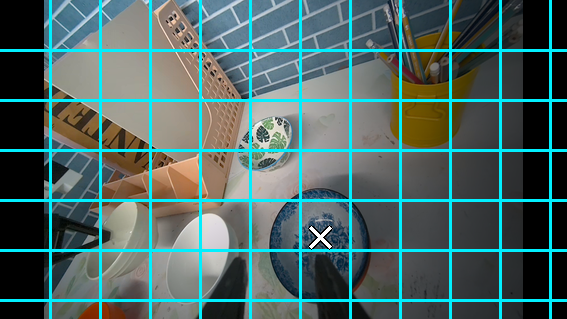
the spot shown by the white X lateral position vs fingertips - right 6.1 centimeters
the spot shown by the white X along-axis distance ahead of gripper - 13.0 centimeters
